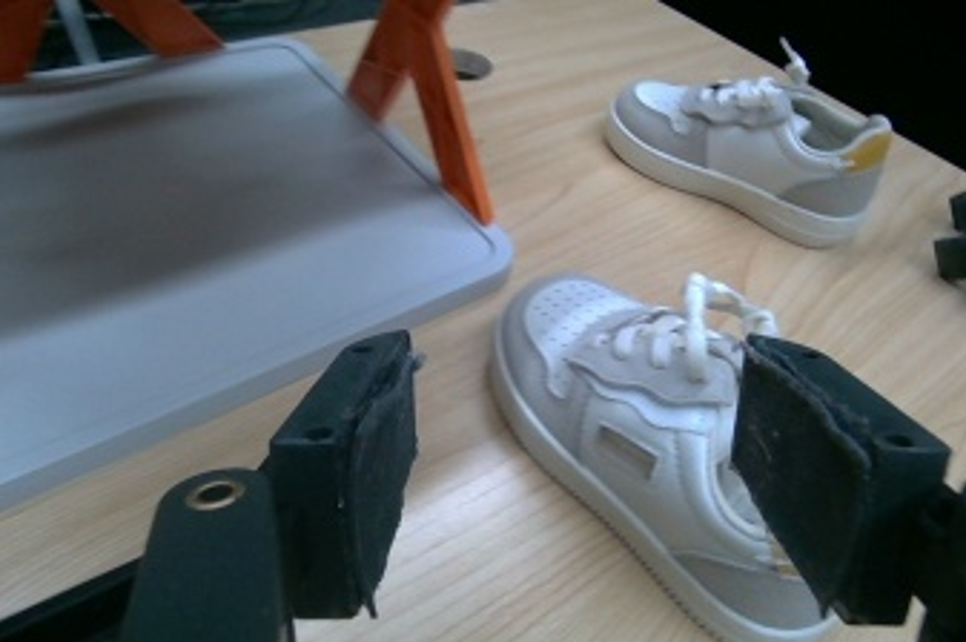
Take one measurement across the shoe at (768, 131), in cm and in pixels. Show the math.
Real span ≈ 14.3 cm
Endpoints: (652, 80), (880, 181)
Apparent span = √((880 - 652)² + (181 - 80)²) = 249 px
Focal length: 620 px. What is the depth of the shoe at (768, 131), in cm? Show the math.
Distance = focal length · real span / apparent span = 620 · 14.3 / 249 = 35.6 cm
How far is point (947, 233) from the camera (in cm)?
38.7
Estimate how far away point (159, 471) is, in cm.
21.8
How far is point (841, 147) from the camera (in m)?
0.321
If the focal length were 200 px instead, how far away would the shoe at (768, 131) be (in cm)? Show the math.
Distance = focal length · real span / apparent span = 200 · 14.3 / 249 = 11.5 cm
